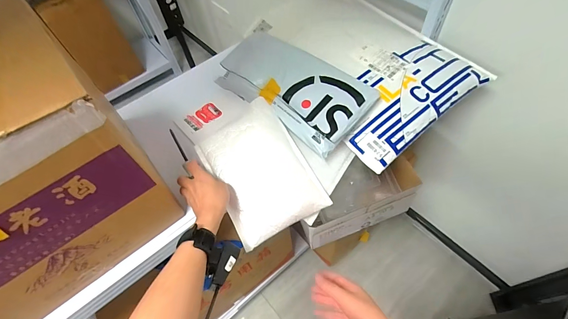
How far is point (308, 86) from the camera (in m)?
0.656
